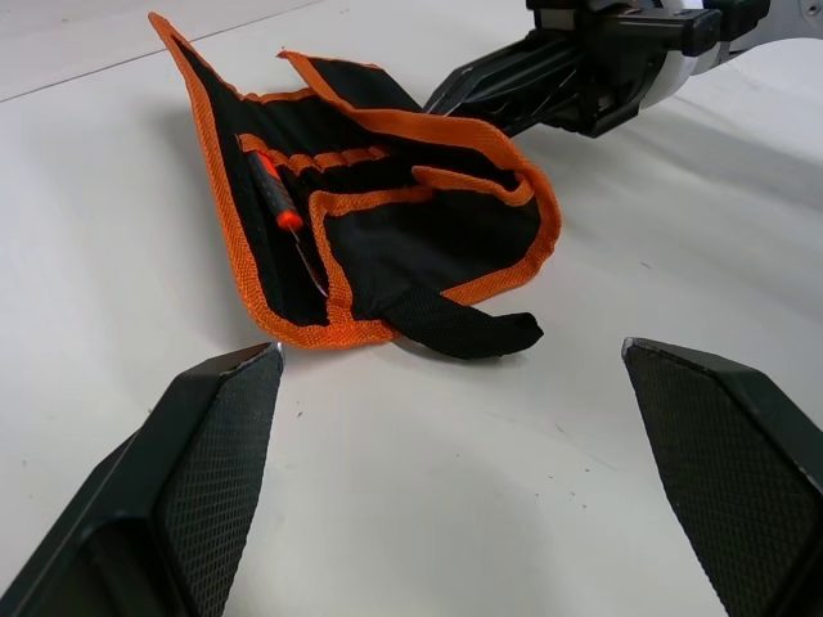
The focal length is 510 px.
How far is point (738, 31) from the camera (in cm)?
22.1
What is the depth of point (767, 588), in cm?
6.3
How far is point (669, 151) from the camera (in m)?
0.300
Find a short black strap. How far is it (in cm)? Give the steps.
Pixel: (458, 330)
Edge pixels: (383, 309), (531, 345)
Span in the image = sqrt((531 - 383)**2 + (345 - 309)**2) = 152 px
Actual span ~ 5.5 cm
Depth = focal length * actual span / span in the image = 510 * 5.5 / 152 = 18.5 cm
